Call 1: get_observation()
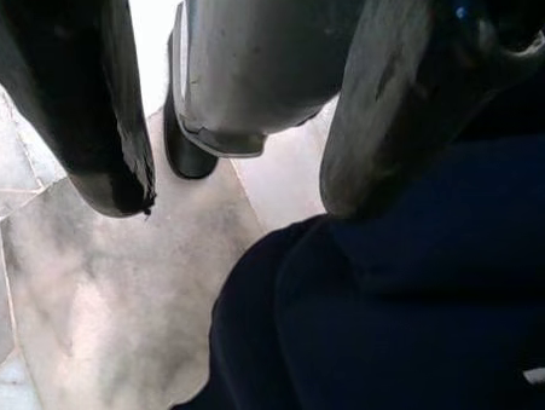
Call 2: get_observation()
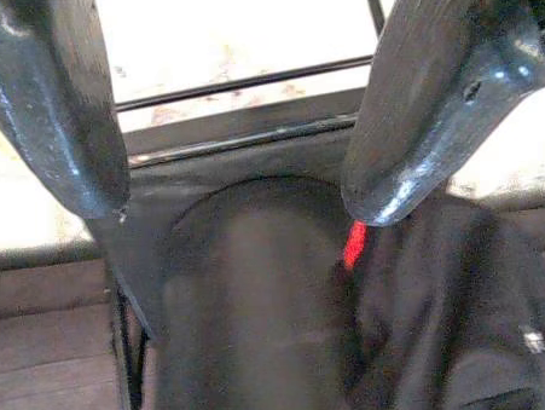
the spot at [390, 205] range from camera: 9.3 centimetres
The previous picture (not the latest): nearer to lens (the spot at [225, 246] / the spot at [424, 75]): the spot at [424, 75]
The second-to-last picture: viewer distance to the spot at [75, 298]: 57.4 centimetres
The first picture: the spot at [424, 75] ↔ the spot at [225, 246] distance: 56.5 centimetres
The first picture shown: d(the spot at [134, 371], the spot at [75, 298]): 12.1 centimetres
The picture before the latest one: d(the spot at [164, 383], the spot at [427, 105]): 60.4 centimetres
